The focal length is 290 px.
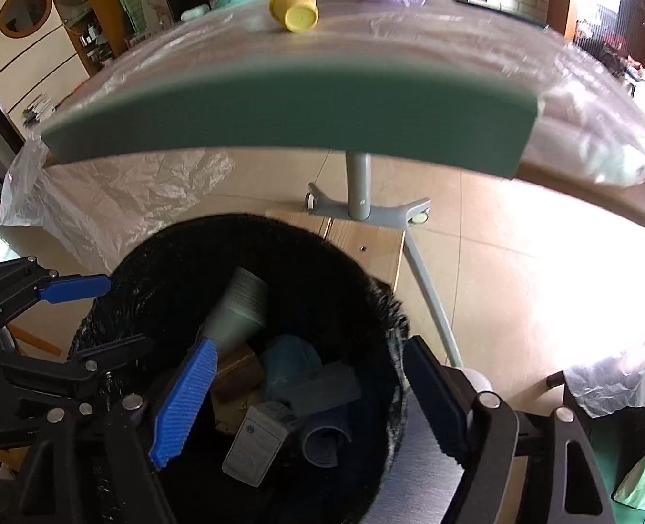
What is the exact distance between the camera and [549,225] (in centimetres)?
95.7

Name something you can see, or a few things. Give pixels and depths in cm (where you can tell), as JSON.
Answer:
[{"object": "frosted plastic case", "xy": [237, 309], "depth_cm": 22.0}, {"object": "yellow cap", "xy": [294, 10]}, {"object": "grey leg", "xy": [359, 185], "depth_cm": 70.4}]

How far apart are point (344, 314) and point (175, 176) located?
19.86 inches

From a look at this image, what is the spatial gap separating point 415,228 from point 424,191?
0.189 m

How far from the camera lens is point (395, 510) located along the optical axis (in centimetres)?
18.0

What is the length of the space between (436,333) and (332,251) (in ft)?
2.441

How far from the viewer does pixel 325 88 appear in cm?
8.6

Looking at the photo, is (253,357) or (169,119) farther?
(253,357)

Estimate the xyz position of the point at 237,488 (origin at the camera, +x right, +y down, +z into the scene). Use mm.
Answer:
(-79, 217, 211)

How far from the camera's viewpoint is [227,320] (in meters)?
0.223

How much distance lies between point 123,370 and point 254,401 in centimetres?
14.3

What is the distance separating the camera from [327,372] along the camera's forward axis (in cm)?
24.8

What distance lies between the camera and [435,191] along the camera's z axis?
3.534 ft

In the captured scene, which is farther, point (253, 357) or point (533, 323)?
point (533, 323)

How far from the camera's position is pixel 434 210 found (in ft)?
3.372

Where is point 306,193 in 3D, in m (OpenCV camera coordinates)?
(-0.058, -0.253, 1.073)

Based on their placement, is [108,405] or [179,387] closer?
[179,387]

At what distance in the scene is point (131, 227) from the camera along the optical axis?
0.478 metres
